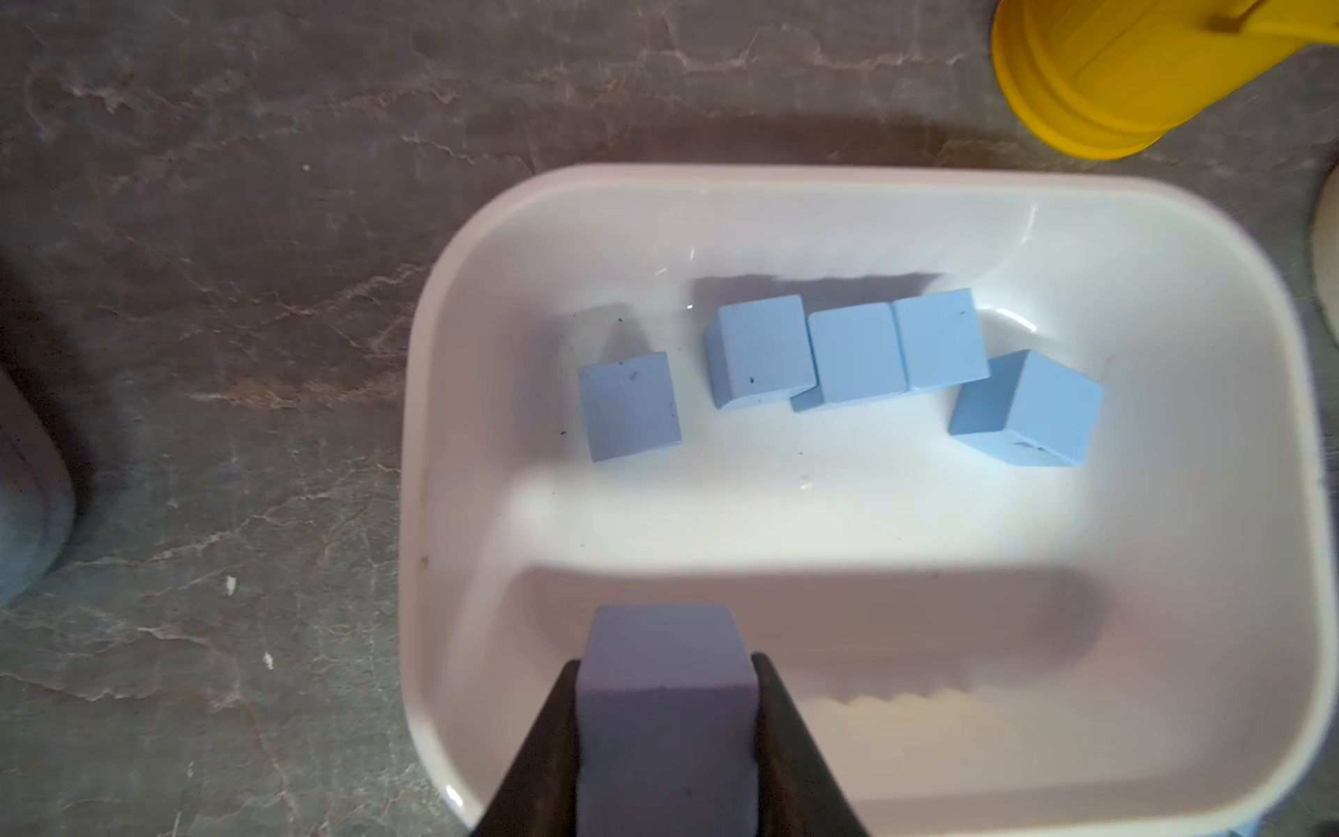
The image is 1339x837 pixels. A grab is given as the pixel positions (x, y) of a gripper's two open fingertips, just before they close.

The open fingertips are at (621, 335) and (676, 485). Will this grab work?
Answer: Yes

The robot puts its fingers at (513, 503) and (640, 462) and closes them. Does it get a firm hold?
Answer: No

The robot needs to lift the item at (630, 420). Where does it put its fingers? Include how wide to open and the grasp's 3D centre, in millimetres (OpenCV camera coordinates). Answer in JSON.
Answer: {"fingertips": [[608, 335], [637, 500]], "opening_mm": 58, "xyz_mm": [-15, 1, 174]}

